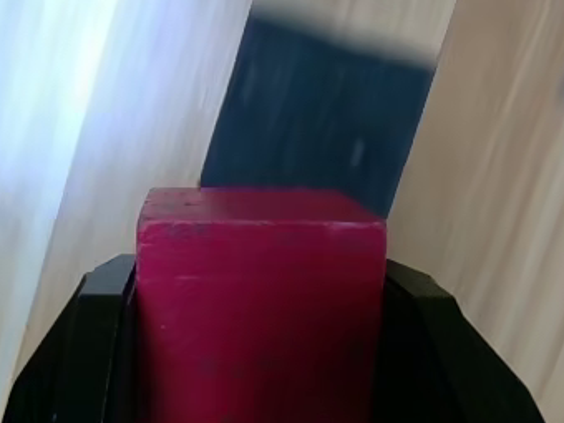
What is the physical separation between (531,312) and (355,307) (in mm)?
87

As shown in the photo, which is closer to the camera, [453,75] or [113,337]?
[113,337]

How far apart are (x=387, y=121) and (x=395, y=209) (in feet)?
0.070

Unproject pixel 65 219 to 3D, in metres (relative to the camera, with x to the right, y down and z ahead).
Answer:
(-0.052, 0.002, 0.152)

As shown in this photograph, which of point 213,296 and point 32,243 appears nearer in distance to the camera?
point 213,296

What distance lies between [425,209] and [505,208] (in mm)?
20

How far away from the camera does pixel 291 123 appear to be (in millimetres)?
160

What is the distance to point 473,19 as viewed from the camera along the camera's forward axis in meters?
0.165

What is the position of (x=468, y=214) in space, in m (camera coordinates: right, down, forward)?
(0.045, 0.001, 0.169)

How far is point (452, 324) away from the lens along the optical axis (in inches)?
3.88

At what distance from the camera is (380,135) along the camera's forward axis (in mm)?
163

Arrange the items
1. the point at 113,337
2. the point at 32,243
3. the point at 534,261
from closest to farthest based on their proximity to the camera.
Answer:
the point at 113,337, the point at 32,243, the point at 534,261

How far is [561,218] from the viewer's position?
0.173 metres

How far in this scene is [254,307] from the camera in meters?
0.102

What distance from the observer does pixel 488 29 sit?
16.6 cm

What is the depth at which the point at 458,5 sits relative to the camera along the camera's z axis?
6.45 inches

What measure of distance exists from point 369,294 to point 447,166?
0.072 metres

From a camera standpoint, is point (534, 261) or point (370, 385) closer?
point (370, 385)

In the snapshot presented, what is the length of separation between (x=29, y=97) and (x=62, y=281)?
0.045 m

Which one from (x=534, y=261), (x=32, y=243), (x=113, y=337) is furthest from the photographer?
(x=534, y=261)

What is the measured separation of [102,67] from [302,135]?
0.050 metres

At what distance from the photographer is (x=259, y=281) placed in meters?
0.101

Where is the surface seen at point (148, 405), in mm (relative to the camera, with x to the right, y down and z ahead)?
(-21, 31, 103)
